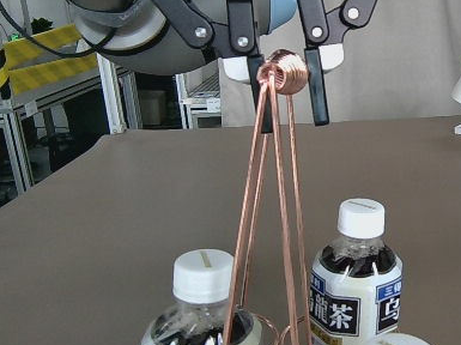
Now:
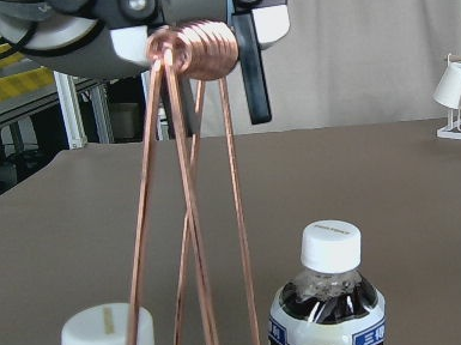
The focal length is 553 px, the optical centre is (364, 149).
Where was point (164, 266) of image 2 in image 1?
[204, 242]
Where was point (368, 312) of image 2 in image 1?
[388, 270]
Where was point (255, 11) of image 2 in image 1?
[321, 47]
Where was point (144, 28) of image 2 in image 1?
[244, 57]
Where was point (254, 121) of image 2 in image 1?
[316, 123]
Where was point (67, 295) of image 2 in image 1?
[120, 263]
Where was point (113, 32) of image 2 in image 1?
[224, 60]
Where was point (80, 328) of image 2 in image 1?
[187, 263]
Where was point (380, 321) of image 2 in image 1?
[398, 278]
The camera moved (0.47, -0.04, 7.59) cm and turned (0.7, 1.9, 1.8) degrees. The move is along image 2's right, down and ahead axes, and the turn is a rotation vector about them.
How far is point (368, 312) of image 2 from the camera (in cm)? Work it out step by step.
Match in image 1: (388, 270)
Lens distortion: small
Corrected for the turn = (388, 270) rotated by (-0.7, -1.9, -1.8) degrees = (374, 276)
Parallax in y = 276 − 312 = -36 px
Pixels from centre = 276 − 149 = 127 px
Depth = (focal length × move down − pixels from centre × move ahead) ÷ parallax = (553 × (-0.04) − 127 × 7.59) ÷ (-36) = (-22.12 − 963.93) ÷ (-36) = -986.05 ÷ (-36) = 27.4 cm
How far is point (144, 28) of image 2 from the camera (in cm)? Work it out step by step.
Match in image 1: (244, 57)
Lens distortion: small
Corrected for the turn = (244, 57) rotated by (-0.7, -1.9, -1.8) degrees = (222, 67)
Parallax in x = 222 − 144 = 78 px
Pixels from centre = 222 − 364 = -142 px
Depth = (focal length × move right − pixels from centre × move ahead) ÷ parallax = (553 × 0.47 − (-142) × 7.59) ÷ 78 = (259.91 − (-1077.78)) ÷ 78 = 1337.69 ÷ 78 = 17.1 cm
